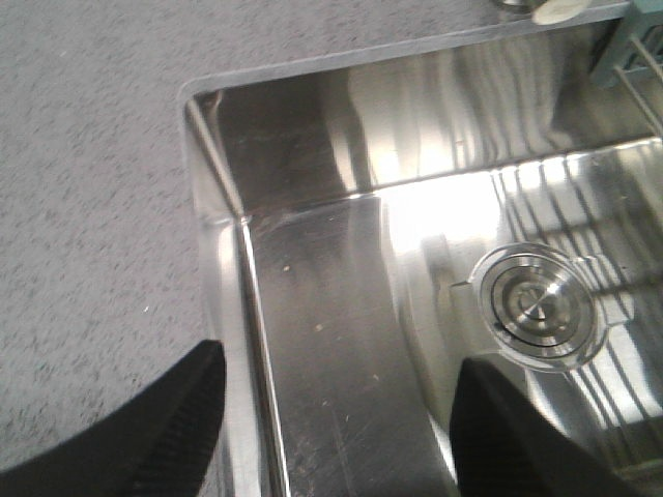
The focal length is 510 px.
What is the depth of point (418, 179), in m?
0.574
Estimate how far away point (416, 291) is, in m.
0.529
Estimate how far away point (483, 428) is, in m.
0.094
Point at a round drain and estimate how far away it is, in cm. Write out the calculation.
Location: (535, 304)
Endpoints: (504, 246), (570, 368)
Size in the image = √((570 - 504)² + (368 - 246)²) = 139 px
Real size ≈ 13.8 cm
Distance = focal length · real size / size in the image = 510 · 13.8 / 139 = 50.6 cm
